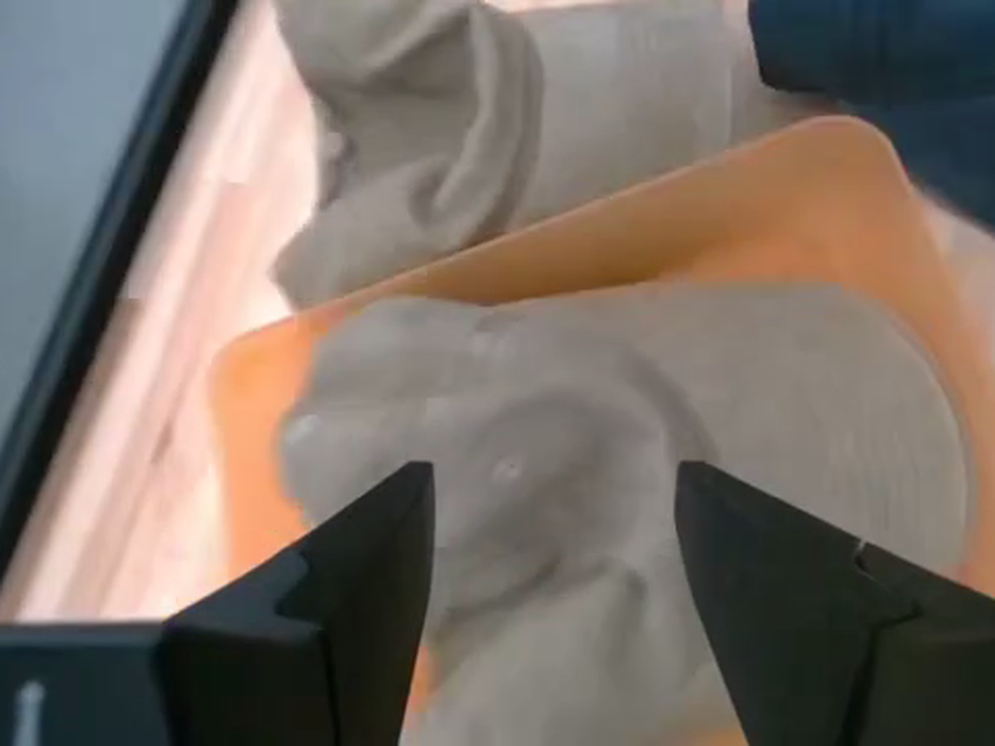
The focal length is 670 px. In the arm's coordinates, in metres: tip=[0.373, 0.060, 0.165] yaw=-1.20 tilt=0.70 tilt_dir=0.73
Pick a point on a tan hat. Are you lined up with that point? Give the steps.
Tan hat: at (637, 448)
Going straight down, the gripper lands at: (613, 528)
Offset right in the image ≈ 0.007 m
Offset up in the image ≈ 0.019 m
Image right, in the arm's axes = (cos(yaw), sin(yaw)) = (cos(-1.20), sin(-1.20)) = (0.362, -0.932)
Image up, in the arm's axes = (-sin(yaw), cos(yaw)) = (0.932, 0.362)
Move = offset right · image right + offset up · image up = 0.007 · (0.362, -0.932) + 0.019 · (0.932, 0.362) = (0.020, 0.000) m
Target = tip + move = (0.373, 0.060) + (0.020, 0.000) = (0.393, 0.060) m
Distance to move = √(0.020² + 0.000²) = 0.02000 m
Lined up (within 0.02 m)? 0.02000 ≥ 0.02, so no
